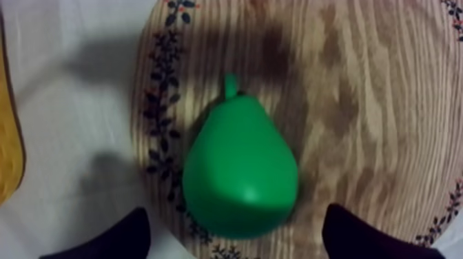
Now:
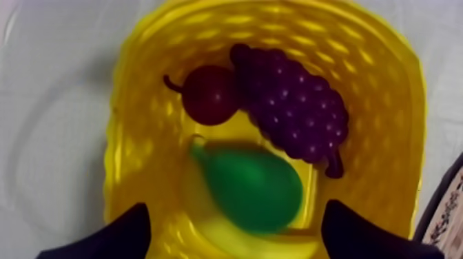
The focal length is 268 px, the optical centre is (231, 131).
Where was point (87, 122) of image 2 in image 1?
out of view
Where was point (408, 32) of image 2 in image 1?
out of view
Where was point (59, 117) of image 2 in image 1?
out of view
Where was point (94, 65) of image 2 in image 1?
out of view
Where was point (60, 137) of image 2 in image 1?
out of view
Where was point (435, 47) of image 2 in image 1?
out of view
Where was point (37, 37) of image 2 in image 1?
out of view
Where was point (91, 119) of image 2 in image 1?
out of view
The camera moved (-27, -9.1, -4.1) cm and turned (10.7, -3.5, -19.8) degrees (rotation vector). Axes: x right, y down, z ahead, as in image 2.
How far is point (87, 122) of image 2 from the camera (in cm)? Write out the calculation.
Match in image 1: out of view, so can't triangulate
Depth by eye ≈ 27.6 cm
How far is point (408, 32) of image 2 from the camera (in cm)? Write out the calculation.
Match in image 1: out of view, so can't triangulate
Depth by eye ≈ 25.6 cm
